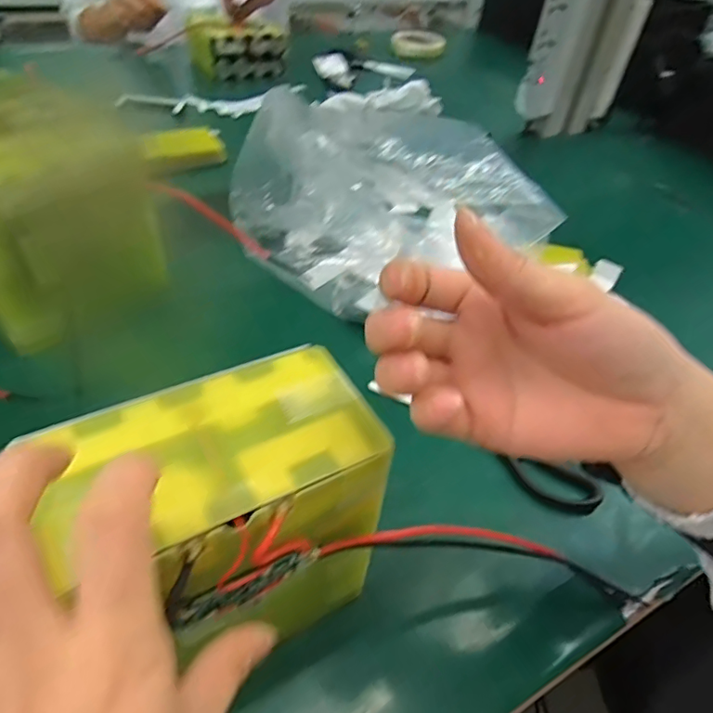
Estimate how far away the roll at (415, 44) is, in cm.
115.8
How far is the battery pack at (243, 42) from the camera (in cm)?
95.9
